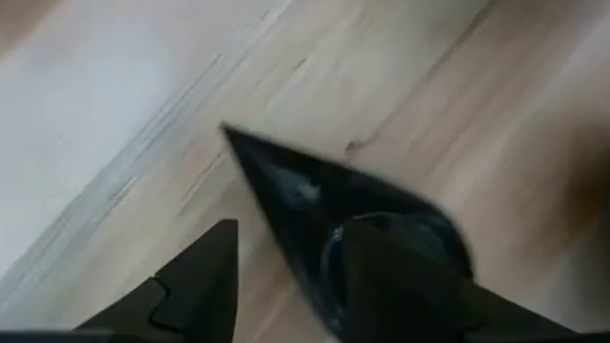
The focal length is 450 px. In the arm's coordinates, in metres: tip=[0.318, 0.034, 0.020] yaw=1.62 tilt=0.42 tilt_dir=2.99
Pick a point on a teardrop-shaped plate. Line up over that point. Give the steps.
Teardrop-shaped plate: pixel (315, 195)
Spot straight below the gripper: (287, 239)
Offset right in the picture ≈ 0.008 m
Offset up in the picture ≈ 0.012 m
Picture right, in the arm's axes = (cos(yaw), sin(yaw)) = (cos(1.62), sin(1.62)) = (-0.049, 0.999)
Picture up, in the arm's axes = (-sin(yaw), cos(yaw)) = (-0.999, -0.049)
Move = offset right · picture right + offset up · picture up = 0.008 · (-0.049, 0.999) + 0.012 · (-0.999, -0.049) = (-0.012, 0.007) m
Goal = tip + move = (0.318, 0.034) + (-0.012, 0.007) = (0.306, 0.041) m
Distance to move = √((-0.012)² + 0.007²) = 0.014 m
Lined up before the move (within 0.02 m)? 0.014 < 0.02, so yes
